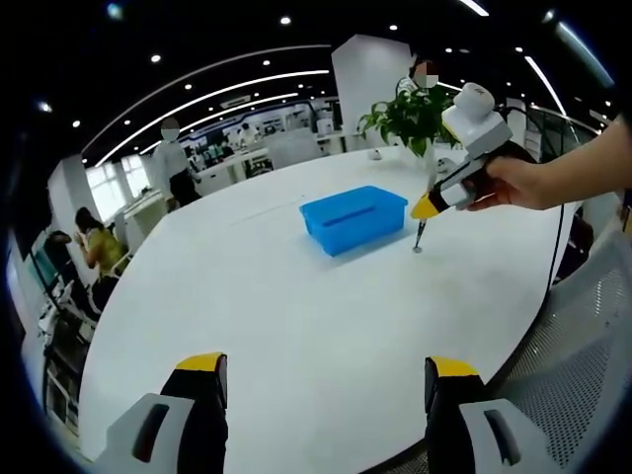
1. Estimate the distance from the camera to the potted plant at 410,113. Round it.
approx. 50 cm
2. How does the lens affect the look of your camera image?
The wide-angle lens bends straight lines into curves and leaves the corners of the image dark.
3. Give the depth of the spot at pixel 409,133 relative to the camera. Round it.
approx. 57 cm
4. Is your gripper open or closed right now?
Your gripper is open, with its two yellow-tipped fingers spread well apart.
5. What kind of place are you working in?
You are in a large indoor space that looks like an open-plan office, at a white table.
6. Not the pixel distance, the real one: how far is the potted plant at 410,113 from the spot at pixel 238,312? Round it.
approx. 70 cm
7. What is the depth value of the spot at pixel 469,374? Round it.
approx. 7 cm
